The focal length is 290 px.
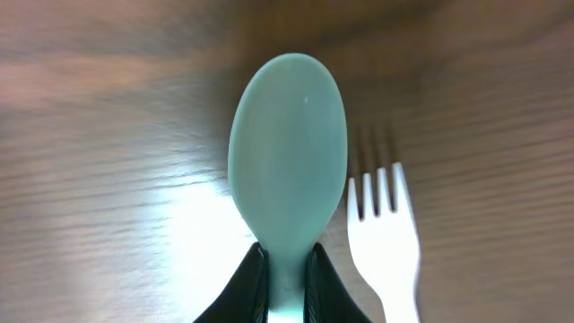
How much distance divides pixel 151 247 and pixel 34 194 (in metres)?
0.048

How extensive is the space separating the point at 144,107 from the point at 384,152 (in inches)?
3.43

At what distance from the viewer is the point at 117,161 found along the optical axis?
0.107m

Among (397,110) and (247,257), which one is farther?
(397,110)

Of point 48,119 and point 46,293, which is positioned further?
point 46,293

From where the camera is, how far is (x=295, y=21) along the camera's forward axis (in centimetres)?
9.4

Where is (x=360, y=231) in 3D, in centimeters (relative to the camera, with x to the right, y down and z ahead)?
(3.1, 2.8, 11.6)

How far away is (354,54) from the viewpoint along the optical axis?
9.7 cm

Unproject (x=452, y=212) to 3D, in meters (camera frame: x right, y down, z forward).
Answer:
(0.067, 0.021, 0.115)

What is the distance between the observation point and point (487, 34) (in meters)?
0.095

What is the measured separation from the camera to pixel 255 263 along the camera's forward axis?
0.076 m

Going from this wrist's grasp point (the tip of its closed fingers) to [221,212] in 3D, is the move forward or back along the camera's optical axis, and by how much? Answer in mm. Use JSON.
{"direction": "forward", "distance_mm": 19}

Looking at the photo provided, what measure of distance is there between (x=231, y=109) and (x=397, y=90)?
0.058 metres

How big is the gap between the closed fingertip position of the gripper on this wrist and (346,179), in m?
0.039

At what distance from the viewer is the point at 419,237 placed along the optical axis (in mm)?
118

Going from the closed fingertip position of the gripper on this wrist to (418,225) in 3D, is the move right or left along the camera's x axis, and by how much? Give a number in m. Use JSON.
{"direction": "right", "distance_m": 0.054}

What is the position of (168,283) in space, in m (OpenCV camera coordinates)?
(-0.050, 0.053, 0.124)

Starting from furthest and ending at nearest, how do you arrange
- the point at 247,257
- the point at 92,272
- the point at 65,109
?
the point at 92,272, the point at 65,109, the point at 247,257

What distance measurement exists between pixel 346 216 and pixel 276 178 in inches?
1.46

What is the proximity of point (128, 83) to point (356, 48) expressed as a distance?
78 millimetres

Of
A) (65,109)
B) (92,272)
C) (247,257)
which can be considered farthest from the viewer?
(92,272)

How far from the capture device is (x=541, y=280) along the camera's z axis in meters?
0.126

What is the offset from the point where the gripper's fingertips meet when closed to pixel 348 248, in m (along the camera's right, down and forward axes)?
(0.027, 0.002, 0.025)

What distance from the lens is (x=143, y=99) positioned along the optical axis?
0.101m

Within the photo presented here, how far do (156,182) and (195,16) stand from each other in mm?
61

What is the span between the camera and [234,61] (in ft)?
0.319

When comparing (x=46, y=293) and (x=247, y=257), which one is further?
(x=46, y=293)
